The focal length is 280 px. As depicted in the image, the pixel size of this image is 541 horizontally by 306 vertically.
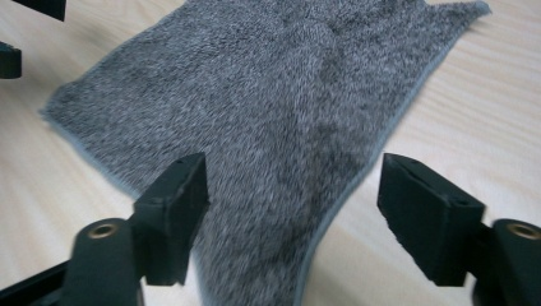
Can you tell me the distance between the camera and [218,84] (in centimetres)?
22.7

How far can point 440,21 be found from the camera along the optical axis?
0.226m

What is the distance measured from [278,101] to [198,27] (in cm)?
12.8

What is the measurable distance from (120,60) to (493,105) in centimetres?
30.6

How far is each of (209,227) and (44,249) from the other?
0.112 meters

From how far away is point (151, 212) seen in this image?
66 millimetres

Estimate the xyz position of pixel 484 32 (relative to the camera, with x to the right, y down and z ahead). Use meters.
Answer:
(0.167, -0.094, 0.213)

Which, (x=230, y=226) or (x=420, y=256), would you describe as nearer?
(x=420, y=256)

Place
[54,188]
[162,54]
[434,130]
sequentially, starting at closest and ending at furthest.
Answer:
[434,130] → [54,188] → [162,54]

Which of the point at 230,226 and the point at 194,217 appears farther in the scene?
the point at 230,226

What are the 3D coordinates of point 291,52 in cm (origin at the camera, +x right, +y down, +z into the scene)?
(1.9, -8.5, 23.2)

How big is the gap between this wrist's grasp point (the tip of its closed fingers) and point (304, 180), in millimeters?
65

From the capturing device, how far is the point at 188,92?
0.229 meters

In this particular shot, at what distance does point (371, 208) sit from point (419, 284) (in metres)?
0.044

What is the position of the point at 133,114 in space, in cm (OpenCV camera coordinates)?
(-11.1, -3.2, 22.4)

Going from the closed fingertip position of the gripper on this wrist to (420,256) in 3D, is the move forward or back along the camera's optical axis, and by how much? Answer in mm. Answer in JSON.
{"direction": "back", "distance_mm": 33}

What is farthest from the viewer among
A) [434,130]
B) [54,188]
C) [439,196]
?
[54,188]

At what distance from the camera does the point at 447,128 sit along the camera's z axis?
0.587ft

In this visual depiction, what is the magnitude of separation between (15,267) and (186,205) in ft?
0.579

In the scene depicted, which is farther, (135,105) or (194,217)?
(135,105)

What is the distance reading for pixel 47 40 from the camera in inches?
11.61

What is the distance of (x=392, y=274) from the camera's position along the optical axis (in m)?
0.143

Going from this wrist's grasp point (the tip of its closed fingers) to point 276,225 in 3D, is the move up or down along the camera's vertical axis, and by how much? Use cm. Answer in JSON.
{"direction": "down", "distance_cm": 3.4}

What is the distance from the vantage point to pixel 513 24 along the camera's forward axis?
8.38 inches

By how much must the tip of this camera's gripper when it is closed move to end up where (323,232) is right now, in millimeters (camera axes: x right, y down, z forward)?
(22, 37, 46)

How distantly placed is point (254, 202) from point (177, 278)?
0.334 ft

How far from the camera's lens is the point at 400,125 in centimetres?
18.5
